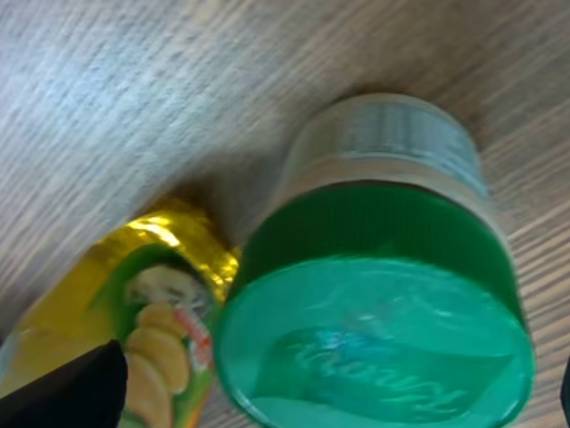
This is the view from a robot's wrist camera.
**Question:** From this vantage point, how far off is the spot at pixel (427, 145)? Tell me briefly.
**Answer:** Looks like 11.1 cm.

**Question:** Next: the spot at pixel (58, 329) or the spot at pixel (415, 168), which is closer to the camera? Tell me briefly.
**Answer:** The nearer one is the spot at pixel (415, 168).

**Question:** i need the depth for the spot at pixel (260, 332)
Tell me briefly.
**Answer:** Roughly 9.1 cm from the viewpoint.

